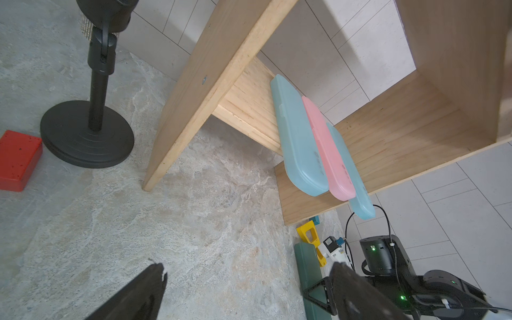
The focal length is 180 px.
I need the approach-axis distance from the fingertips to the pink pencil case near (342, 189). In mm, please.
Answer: It's 168 mm.
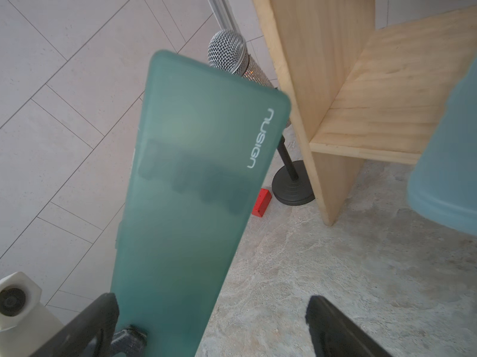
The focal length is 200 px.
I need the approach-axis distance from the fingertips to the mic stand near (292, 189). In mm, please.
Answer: It's 348 mm.
